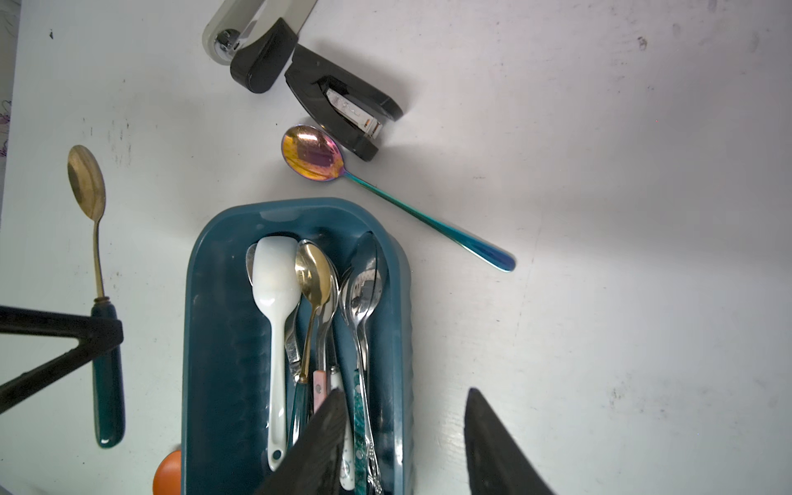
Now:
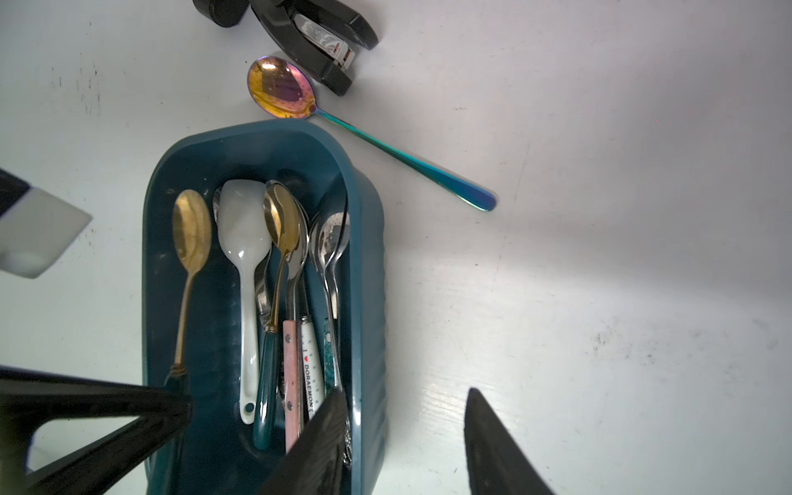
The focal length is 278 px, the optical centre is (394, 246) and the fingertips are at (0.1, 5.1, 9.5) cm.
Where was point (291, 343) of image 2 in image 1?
[321, 394]
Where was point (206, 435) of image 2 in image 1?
[234, 484]
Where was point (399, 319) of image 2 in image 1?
[426, 371]
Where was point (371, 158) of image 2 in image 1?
[397, 218]
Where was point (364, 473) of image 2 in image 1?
out of view
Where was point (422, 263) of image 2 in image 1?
[446, 317]
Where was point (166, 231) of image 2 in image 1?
[206, 288]
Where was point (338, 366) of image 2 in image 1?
[368, 417]
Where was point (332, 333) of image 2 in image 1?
[362, 385]
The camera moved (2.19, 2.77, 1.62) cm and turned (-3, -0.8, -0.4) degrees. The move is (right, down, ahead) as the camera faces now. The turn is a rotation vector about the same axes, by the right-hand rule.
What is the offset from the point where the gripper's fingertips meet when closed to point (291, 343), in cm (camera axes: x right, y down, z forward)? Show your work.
Same point in image 1: (321, 394)
Lens distortion: small
Corrected for the turn = (321, 394) rotated by (3, 0.8, 0.4) degrees = (326, 375)
Parallax in x = 326 - 291 = 35 px
Pixels from centre = 326 - 394 = -68 px
Depth = (focal length × move right - pixels from centre × move ahead) / parallax = (278 × 2.19 - (-68) × 1.62) / 35 = (608.82 - (-110.16)) / 35 = 718.98 / 35 = 20.5 cm
Right of the camera ≈ -7.6 cm
Down from the camera ≈ 6.7 cm
Offset = (right, down, depth) - fingertips = (-7.6, 6.7, 20.5) - (0.1, 5.1, 9.5) = (-7.7, 1.6, 11.0) cm
Between the fingers? no
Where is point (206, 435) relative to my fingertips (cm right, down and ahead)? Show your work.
Same point in image 1: (234, 484)
Lens distortion: small
Corrected for the turn = (234, 484) rotated by (3, 0.8, 0.4) degrees = (244, 457)
Parallax in x = 244 - 206 = 38 px
Pixels from centre = 244 - 394 = -150 px
Depth = (focal length × move right - pixels from centre × move ahead) / parallax = (278 × 2.19 - (-150) × 1.62) / 38 = (608.82 - (-243)) / 38 = 851.82 / 38 = 22.4 cm
Right of the camera ≈ -15.3 cm
Down from the camera ≈ 14.3 cm
Offset = (right, down, depth) - fingertips = (-15.3, 14.3, 22.4) - (0.1, 5.1, 9.5) = (-15.4, 9.2, 12.9) cm
Between the fingers? no
